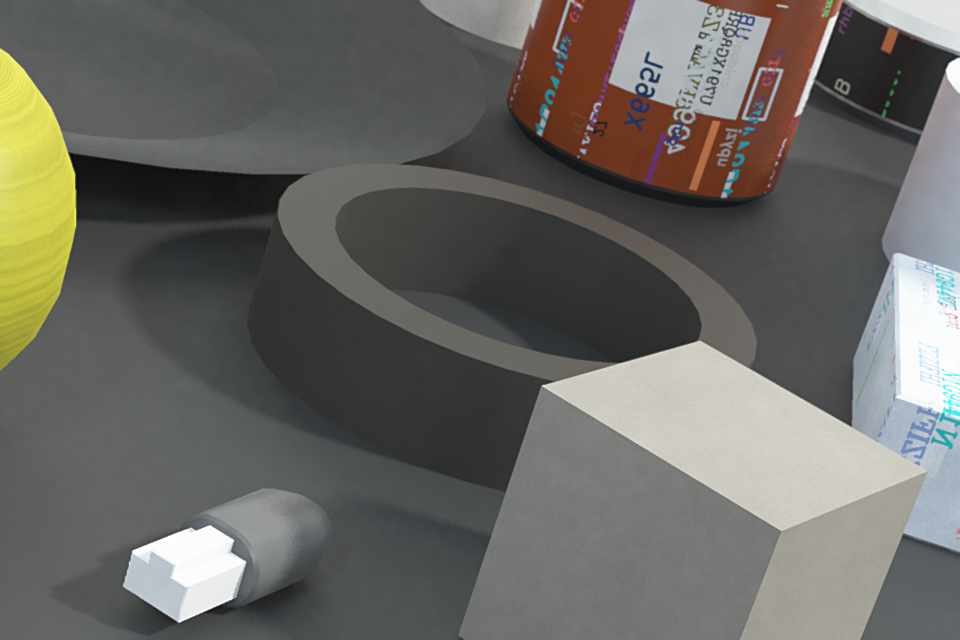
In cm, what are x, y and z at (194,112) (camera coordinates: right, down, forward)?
(-6.6, -4.8, 61.2)

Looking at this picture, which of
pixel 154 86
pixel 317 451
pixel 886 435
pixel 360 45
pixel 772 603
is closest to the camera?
pixel 772 603

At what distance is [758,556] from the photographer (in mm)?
398

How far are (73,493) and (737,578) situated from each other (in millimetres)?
115

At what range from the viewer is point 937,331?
55.1 cm

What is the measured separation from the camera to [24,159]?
1.373 feet

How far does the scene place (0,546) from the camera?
16.50 inches

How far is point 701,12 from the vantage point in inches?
25.21

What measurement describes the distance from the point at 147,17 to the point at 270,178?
0.284ft

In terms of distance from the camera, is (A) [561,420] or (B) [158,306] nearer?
(A) [561,420]

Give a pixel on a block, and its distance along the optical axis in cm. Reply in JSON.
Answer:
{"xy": [689, 512], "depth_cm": 40.5}

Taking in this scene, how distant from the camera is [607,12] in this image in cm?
64.8

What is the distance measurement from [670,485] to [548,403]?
2.5cm

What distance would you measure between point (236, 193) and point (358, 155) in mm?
29

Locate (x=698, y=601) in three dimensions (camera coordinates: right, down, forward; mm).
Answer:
(34, 43, 406)

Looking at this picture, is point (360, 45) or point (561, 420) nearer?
point (561, 420)

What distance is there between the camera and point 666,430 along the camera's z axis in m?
0.416

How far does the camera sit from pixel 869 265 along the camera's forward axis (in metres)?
0.666
